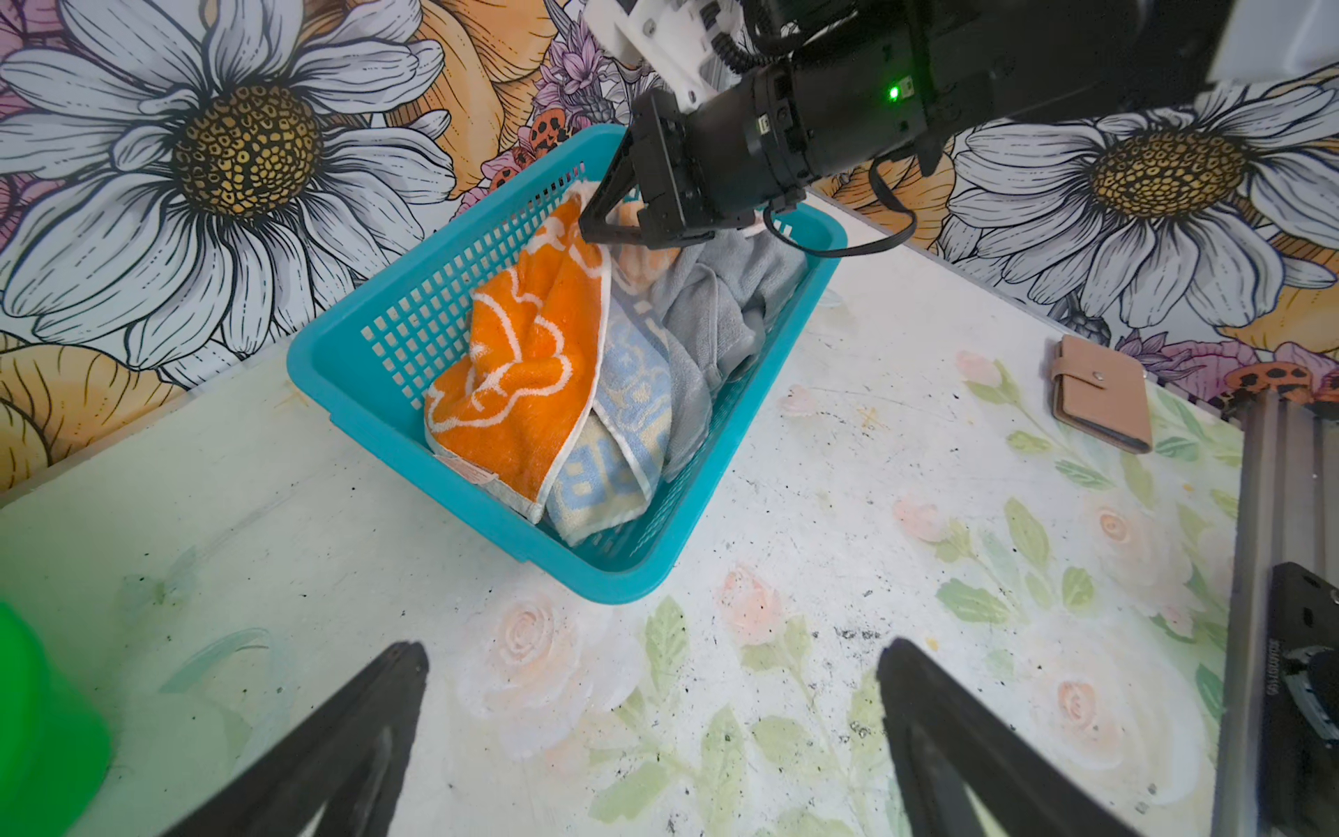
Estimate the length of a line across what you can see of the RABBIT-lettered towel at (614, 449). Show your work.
Real size ≈ 14.4 cm
Opposite edges: (588, 536), (651, 333)
Size in pixels = √((651 − 588)² + (536 − 333)²) = 213 px
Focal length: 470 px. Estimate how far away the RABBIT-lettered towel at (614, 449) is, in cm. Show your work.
Distance = focal length × real size / size in pixels = 470 × 14.4 / 213 = 31.8 cm
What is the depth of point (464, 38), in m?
0.419
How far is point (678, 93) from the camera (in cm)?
24.6
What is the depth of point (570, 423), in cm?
32.4
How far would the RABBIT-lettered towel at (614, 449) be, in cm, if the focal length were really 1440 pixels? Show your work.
Distance = focal length × real size / size in pixels = 1440 × 14.4 / 213 = 97.4 cm
